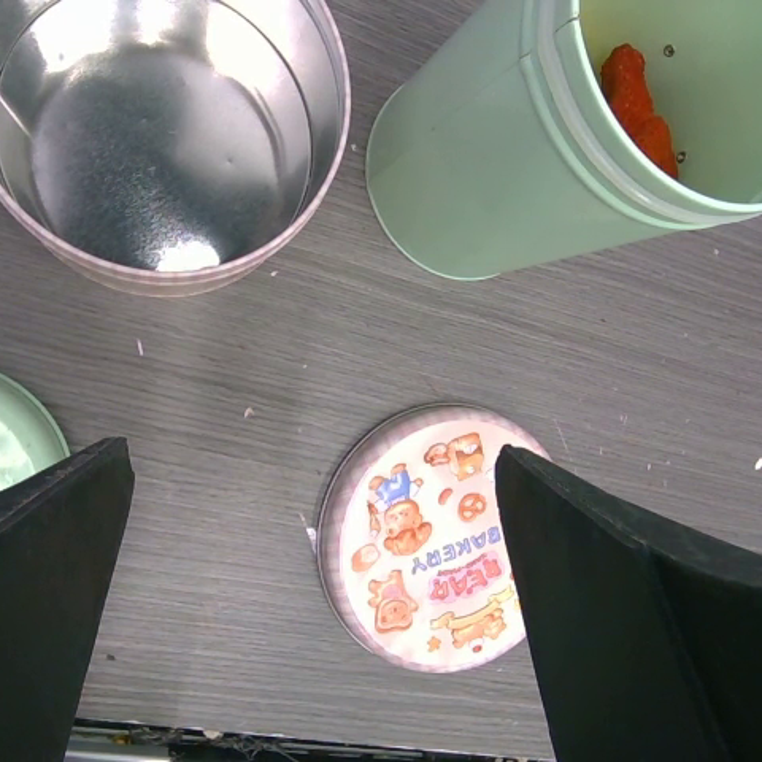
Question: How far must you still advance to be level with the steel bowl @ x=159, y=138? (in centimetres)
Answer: about 17.4 centimetres

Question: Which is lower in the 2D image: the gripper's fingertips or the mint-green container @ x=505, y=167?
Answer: the gripper's fingertips

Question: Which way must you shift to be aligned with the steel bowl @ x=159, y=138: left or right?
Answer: left

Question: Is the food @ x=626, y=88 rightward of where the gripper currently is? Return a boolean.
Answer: true

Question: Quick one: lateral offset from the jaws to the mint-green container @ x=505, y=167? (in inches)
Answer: 2.4 inches to the right

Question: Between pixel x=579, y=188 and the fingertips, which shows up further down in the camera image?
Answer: the fingertips

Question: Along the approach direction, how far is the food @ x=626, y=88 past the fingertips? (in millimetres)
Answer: about 160 millimetres

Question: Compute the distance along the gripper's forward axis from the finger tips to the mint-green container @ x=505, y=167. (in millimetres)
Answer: about 96 millimetres

